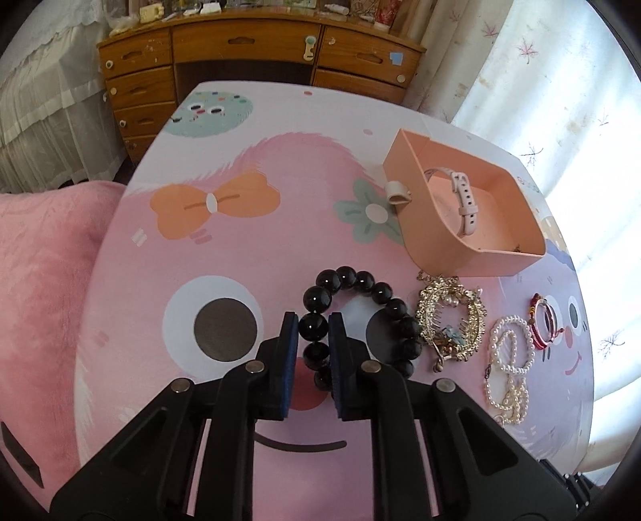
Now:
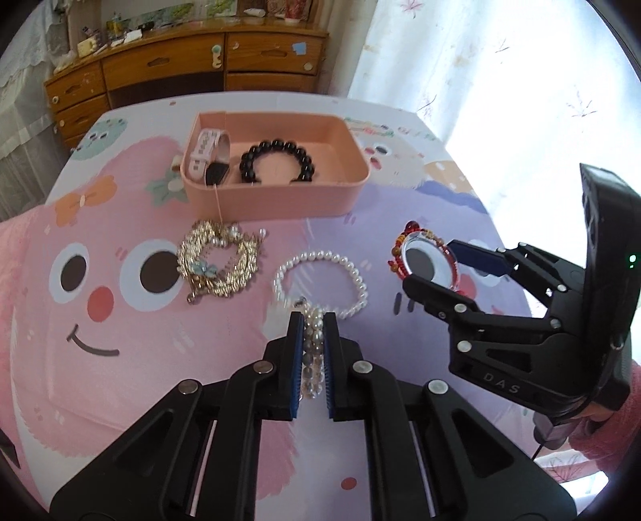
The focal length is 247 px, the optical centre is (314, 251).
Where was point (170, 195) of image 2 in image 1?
[375, 227]
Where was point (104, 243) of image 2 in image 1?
[287, 288]
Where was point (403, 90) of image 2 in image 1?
[506, 130]
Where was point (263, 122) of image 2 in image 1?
[455, 160]
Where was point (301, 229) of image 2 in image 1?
[497, 288]
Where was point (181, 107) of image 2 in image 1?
[323, 101]
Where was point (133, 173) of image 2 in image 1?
[300, 180]
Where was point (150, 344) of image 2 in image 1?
hidden
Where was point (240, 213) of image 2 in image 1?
[467, 271]
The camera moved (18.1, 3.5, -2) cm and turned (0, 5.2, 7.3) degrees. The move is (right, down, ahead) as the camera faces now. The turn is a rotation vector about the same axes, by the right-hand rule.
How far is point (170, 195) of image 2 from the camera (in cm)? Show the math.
In image 1: (375, 227)
Lens distortion: too large to triangulate
Depth ≈ 22.5 cm
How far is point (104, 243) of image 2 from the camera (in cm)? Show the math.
In image 1: (287, 288)
Lens distortion: too large to triangulate
Depth ≈ 18.1 cm
